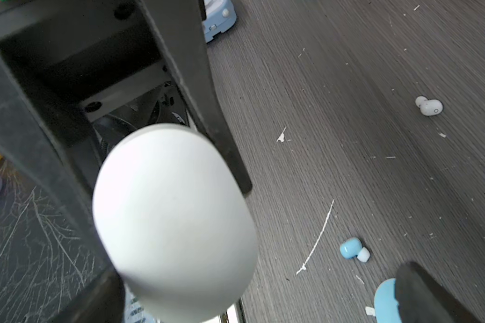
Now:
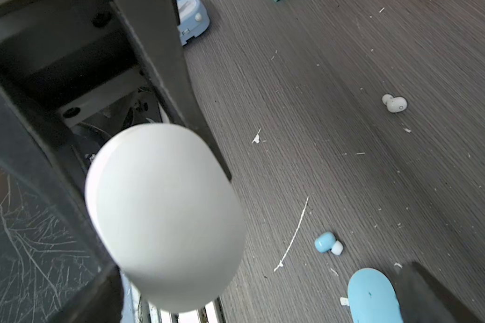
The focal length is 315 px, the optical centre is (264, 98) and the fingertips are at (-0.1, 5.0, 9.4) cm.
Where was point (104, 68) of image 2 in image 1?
[127, 62]
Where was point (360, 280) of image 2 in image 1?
[388, 291]
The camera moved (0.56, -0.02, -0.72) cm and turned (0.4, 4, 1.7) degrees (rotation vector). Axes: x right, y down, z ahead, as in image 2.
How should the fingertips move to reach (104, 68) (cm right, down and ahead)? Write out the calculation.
Same point in image 1: (127, 62)
Lens distortion: small
Corrected for the turn = (127, 62) rotated by (-0.4, -4, -1.7) degrees = (99, 68)
Disparity in x = 99 − 104 = -5 px, too small to triangulate
Depth ≈ 15.2 cm
Right of the camera = (x − centre x) × depth ÷ focal length = (104 − 264) × 15.2 ÷ 315 = -7.7 cm
Down from the camera = (y − centre y) × depth ÷ focal length = (68 − 98) × 15.2 ÷ 315 = -1.4 cm
From the fingertips = (right, down, depth) − fingertips = (-7.7, -1.4, 15.2) − (-0.1, 5.0, 9.4) = (-7.6, -6.4, 5.8) cm
If I closed now, would that point be between the fingertips? no
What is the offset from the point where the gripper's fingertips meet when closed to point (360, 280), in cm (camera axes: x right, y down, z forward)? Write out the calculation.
Same point in image 1: (388, 291)
Lens distortion: small
Corrected for the turn = (388, 291) rotated by (-0.4, -4, -1.7) degrees = (369, 286)
Disparity in x = 369 − 360 = 9 px, too small to triangulate
Depth ≈ 27.7 cm
Right of the camera ≈ 8.5 cm
Down from the camera ≈ 15.1 cm
From the fingertips = (right, down, depth) − fingertips = (8.5, 15.1, 27.7) − (-0.1, 5.0, 9.4) = (8.6, 10.1, 18.3) cm
If I closed now, would that point be between the fingertips? no
